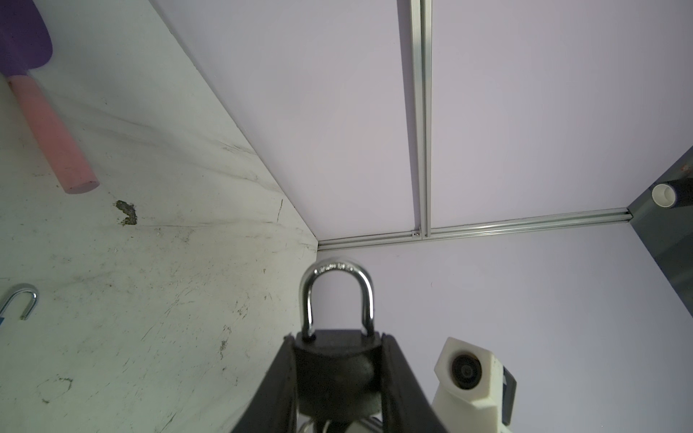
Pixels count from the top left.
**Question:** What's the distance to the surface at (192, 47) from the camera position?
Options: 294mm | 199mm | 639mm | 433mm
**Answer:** 433mm

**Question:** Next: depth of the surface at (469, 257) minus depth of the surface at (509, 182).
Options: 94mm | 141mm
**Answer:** 141mm

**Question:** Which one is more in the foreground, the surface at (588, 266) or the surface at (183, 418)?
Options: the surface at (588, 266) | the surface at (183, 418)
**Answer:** the surface at (183, 418)

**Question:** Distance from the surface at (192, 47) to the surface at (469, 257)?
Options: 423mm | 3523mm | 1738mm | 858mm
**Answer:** 858mm

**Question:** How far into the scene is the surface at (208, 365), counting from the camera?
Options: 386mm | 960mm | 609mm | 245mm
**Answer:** 386mm

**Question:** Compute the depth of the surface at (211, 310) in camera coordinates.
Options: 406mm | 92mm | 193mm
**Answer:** 406mm

